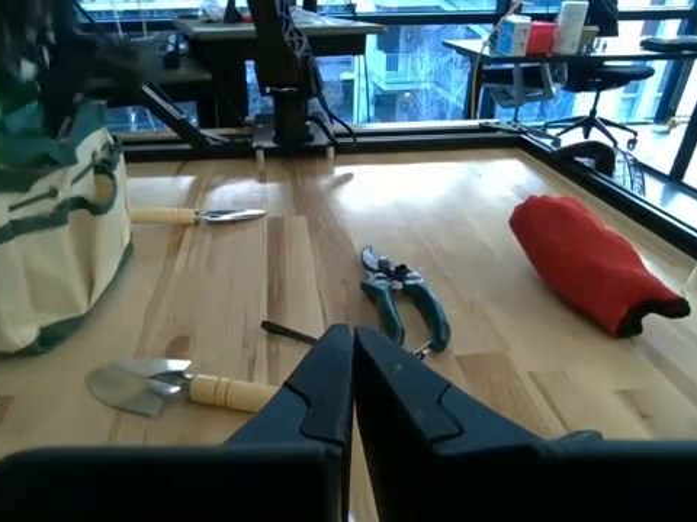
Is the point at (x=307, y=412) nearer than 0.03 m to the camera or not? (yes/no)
No.
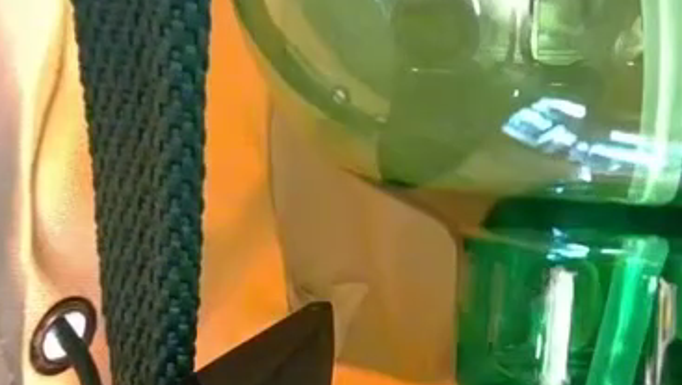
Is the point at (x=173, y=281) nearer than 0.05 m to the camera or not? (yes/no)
No.
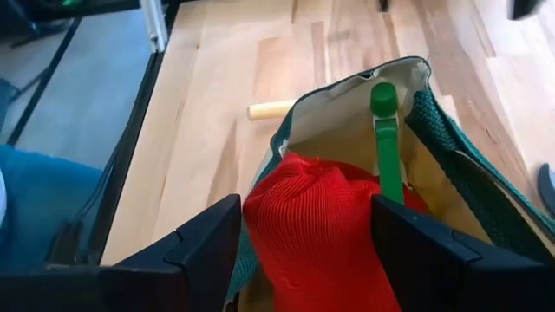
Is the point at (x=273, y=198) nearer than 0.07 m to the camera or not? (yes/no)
No.
